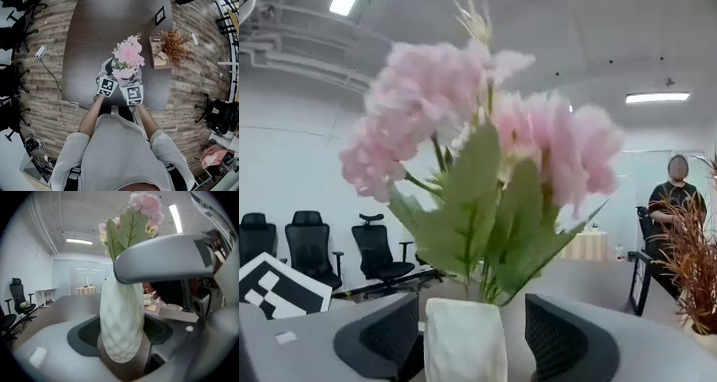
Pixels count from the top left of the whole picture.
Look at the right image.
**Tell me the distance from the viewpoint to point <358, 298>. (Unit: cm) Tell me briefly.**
132 centimetres from the camera.

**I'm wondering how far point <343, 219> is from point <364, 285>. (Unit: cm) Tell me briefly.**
~95 centimetres

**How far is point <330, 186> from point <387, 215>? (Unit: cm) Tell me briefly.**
Straight line: 90 centimetres.

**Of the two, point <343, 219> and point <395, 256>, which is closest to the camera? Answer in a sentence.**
Point <343, 219> is the nearer one.

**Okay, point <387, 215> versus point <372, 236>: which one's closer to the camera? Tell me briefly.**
Point <372, 236>.

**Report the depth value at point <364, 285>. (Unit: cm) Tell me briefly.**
About 153 centimetres from the camera.

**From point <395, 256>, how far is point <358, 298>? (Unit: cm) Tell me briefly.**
~81 centimetres

